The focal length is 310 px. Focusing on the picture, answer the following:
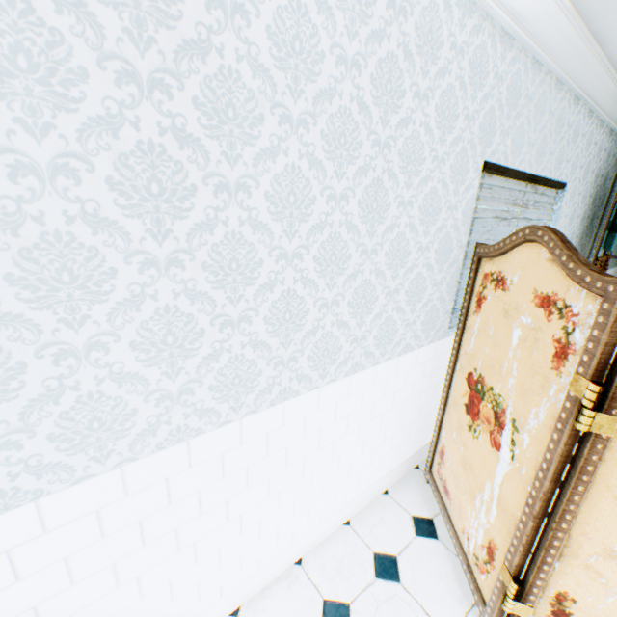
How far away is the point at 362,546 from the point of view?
1.96 meters

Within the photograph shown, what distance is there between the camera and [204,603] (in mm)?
1480

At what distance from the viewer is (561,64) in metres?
2.06

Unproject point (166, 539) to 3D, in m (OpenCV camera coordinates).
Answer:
(-0.57, 0.92, 1.23)

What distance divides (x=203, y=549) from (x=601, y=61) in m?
4.00

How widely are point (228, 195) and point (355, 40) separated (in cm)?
75

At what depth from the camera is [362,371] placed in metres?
1.75

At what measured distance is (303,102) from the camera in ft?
3.47

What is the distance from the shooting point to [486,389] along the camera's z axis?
1.74 metres

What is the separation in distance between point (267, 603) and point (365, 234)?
200 cm

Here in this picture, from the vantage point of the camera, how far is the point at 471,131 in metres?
1.73

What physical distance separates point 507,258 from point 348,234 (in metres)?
0.91

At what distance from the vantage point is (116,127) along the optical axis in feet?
2.53

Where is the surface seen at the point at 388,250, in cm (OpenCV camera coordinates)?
(41, -30, 157)

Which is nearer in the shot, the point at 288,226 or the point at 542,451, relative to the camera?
the point at 288,226

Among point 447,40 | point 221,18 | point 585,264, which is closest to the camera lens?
point 221,18

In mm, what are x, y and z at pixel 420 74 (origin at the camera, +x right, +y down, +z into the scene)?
(496, -1032, 1361)

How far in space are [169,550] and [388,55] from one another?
7.16ft

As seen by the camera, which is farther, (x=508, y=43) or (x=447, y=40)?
(x=508, y=43)

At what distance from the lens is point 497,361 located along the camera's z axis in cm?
165

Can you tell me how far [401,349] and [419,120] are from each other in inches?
48.8

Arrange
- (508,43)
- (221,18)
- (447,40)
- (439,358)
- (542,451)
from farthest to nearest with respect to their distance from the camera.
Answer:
(439,358) → (508,43) → (447,40) → (542,451) → (221,18)
